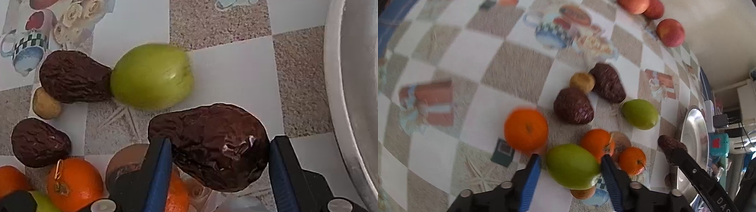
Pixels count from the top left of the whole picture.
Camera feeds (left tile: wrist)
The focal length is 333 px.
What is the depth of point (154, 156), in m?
0.100
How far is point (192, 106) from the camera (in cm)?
19.4
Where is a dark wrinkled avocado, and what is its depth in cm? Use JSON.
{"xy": [212, 147], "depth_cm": 11.3}
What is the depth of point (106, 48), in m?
0.234
